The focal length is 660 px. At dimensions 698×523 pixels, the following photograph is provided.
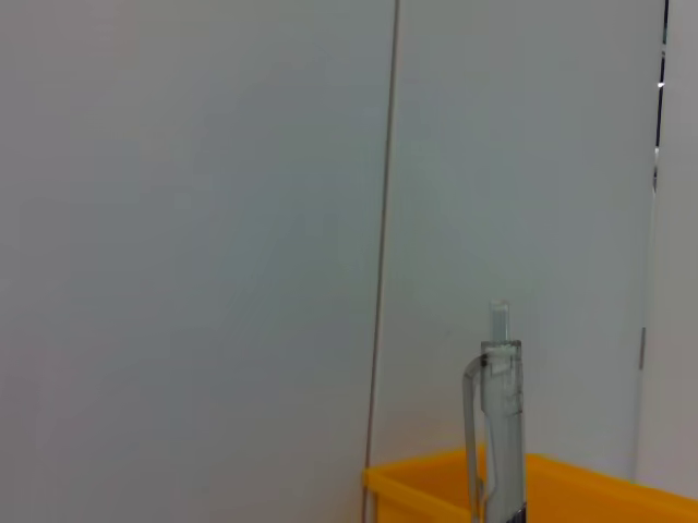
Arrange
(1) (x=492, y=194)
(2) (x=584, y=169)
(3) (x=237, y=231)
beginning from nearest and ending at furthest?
(3) (x=237, y=231) → (1) (x=492, y=194) → (2) (x=584, y=169)

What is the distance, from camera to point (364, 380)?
0.43 metres

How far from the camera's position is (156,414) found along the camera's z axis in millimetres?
332

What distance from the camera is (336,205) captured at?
40.3 cm

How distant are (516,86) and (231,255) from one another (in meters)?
0.28

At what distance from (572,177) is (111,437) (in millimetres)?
435

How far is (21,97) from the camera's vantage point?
0.28 meters

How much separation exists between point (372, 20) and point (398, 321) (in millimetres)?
194

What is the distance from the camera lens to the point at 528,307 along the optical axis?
549 mm

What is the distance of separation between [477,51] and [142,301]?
303mm

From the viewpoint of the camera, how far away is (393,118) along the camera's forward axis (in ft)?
1.41

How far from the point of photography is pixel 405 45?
0.43 metres

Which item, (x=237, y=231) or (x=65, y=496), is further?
(x=237, y=231)

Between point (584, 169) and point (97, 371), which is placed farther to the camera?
point (584, 169)

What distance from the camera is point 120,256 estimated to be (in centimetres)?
31.5

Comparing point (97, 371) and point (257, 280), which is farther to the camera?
point (257, 280)

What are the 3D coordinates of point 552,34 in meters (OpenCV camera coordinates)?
(0.170, -0.186, 0.541)

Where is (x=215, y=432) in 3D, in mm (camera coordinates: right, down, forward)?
(-67, 90, 355)

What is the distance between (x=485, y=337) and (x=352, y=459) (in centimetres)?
15.3

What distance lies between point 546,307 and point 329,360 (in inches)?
9.63

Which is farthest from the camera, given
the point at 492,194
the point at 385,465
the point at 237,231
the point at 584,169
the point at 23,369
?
the point at 584,169

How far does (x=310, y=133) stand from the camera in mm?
386

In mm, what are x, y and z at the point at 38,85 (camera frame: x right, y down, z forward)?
(-130, -77, 287)
